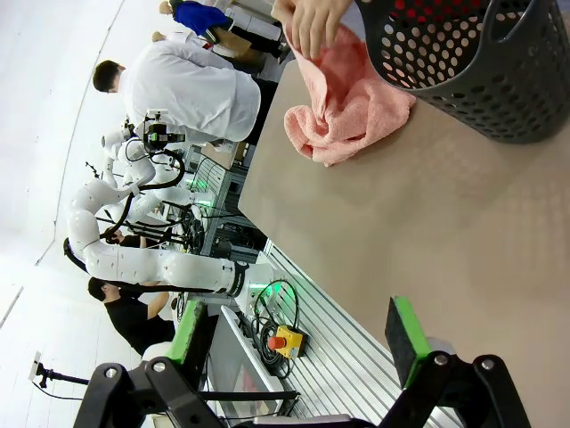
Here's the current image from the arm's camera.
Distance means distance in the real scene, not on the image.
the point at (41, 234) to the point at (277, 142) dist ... 4.01 m.
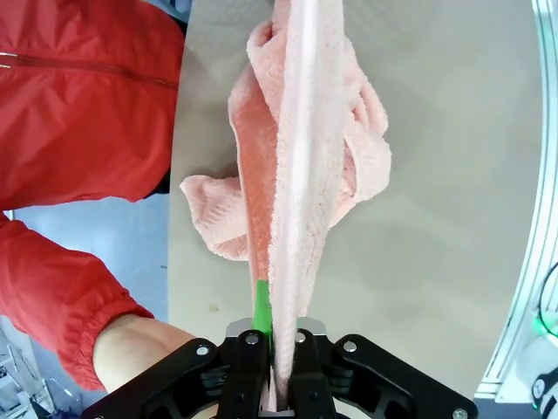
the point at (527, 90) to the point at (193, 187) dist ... 0.55 m.
